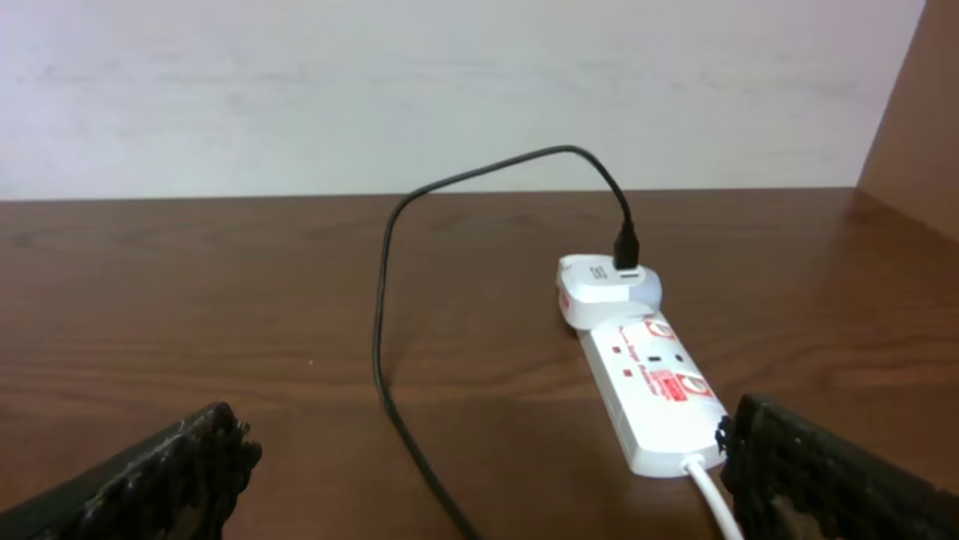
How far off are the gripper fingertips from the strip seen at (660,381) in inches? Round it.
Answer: 9in.
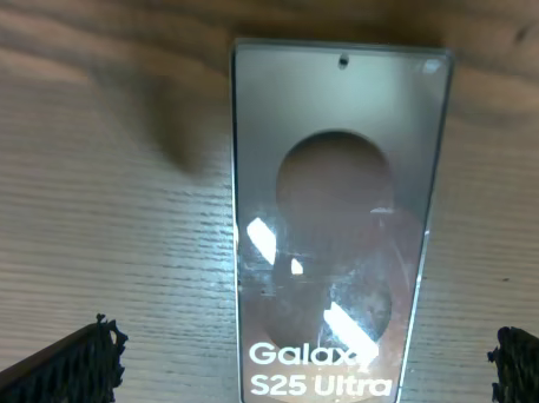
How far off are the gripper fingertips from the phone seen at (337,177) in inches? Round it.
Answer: 3in.
